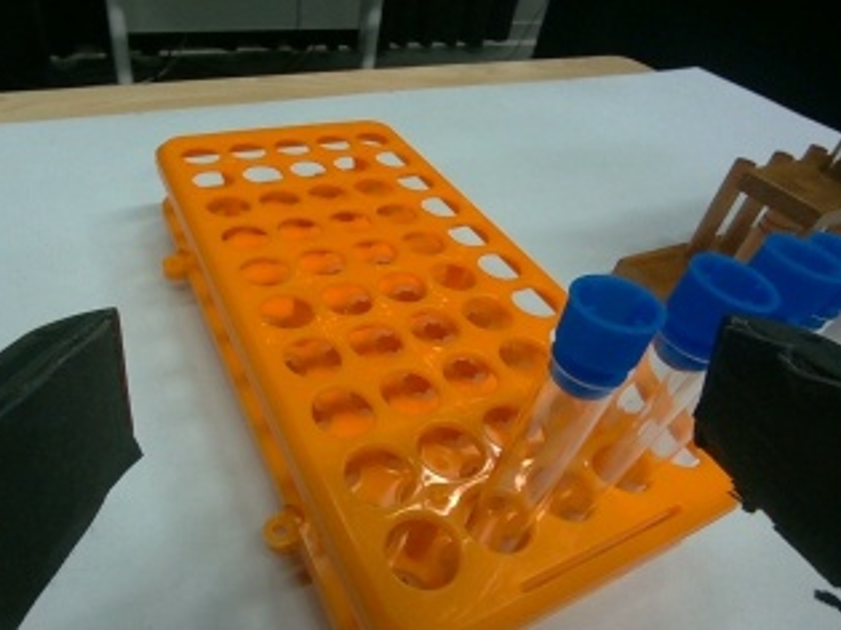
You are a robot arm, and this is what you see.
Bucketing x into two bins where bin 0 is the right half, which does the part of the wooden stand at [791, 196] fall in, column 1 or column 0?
column 0
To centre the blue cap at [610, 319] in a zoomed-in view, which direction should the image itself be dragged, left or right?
left
